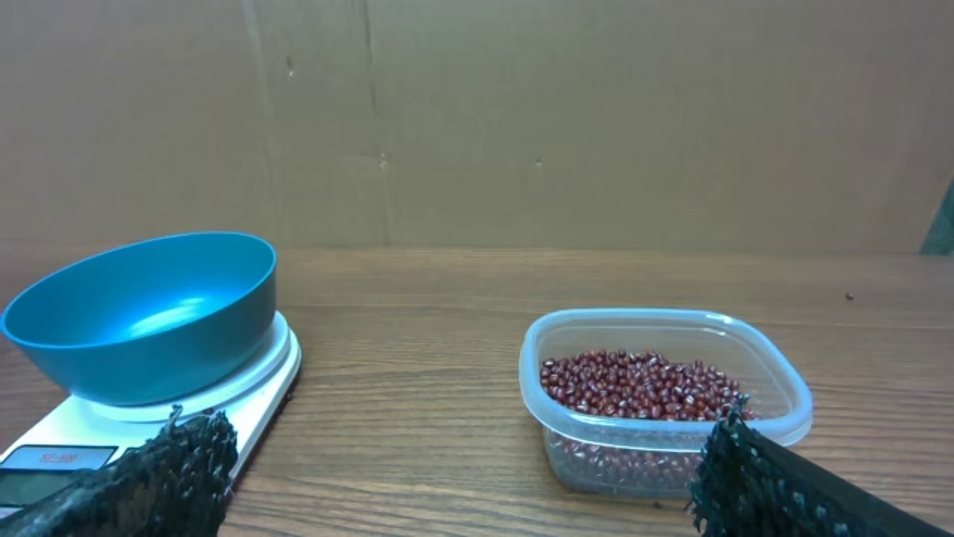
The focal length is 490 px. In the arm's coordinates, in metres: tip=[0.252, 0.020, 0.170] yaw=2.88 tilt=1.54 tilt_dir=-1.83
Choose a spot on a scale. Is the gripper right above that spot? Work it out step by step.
Scale: pixel (84, 434)
Spot straight below the gripper: below the image
Error right in the image ≈ -0.262 m
Error up in the image ≈ 0.163 m
Image right, in the arm's axes = (cos(yaw), sin(yaw)) = (cos(2.88), sin(2.88)) = (-0.966, 0.259)
Image up, in the arm's axes = (-sin(yaw), cos(yaw)) = (-0.259, -0.966)
Move = error right * image right + error up * image up = -0.262 * (-0.966, 0.259) + 0.163 * (-0.259, -0.966) = (0.211, -0.225) m
Goal = tip + move = (0.252, 0.020) + (0.211, -0.225) = (0.463, -0.205) m
Length of the move = sqrt(0.211^2 + (-0.225)^2) = 0.308 m
Lined up (within 0.02 m)? 0.308 >= 0.02, so no
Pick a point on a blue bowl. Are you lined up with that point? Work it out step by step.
Blue bowl: pixel (117, 299)
Spot straight below the gripper: below the image
Error right in the image ≈ -0.292 m
Error up in the image ≈ 0.263 m
Image right, in the arm's axes = (cos(yaw), sin(yaw)) = (cos(2.88), sin(2.88)) = (-0.966, 0.259)
Image up, in the arm's axes = (-sin(yaw), cos(yaw)) = (-0.259, -0.966)
Move = error right * image right + error up * image up = -0.292 * (-0.966, 0.259) + 0.263 * (-0.259, -0.966) = (0.214, -0.330) m
Goal = tip + move = (0.252, 0.020) + (0.214, -0.330) = (0.466, -0.310) m
Length of the move = sqrt(0.214^2 + (-0.330)^2) = 0.393 m
Lined up (within 0.02 m)? 0.393 >= 0.02, so no
